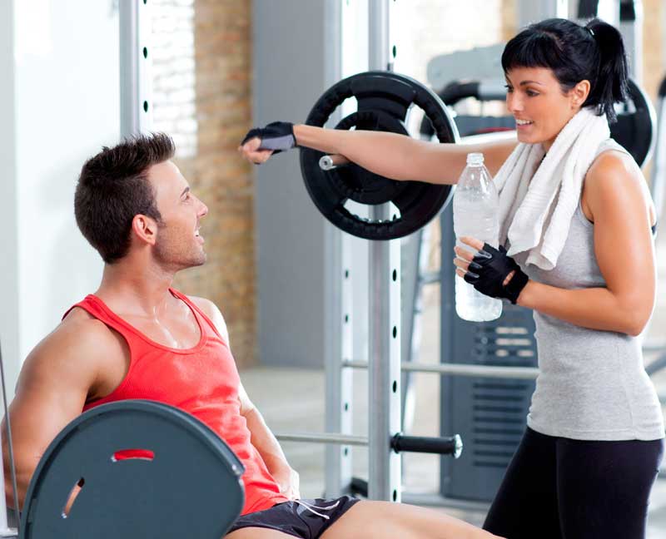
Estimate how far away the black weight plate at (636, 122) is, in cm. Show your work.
Edge pixels: (630, 78), (642, 167)
True size ≈ 25.5 cm
Size in the image = √((642 − 630)² + (167 − 78)²) = 90 px
Focal length ≈ 1810 px
Distance from the camera = focal length × true size / size in the image = 1810 × 25.5 / 90 = 512.8 cm
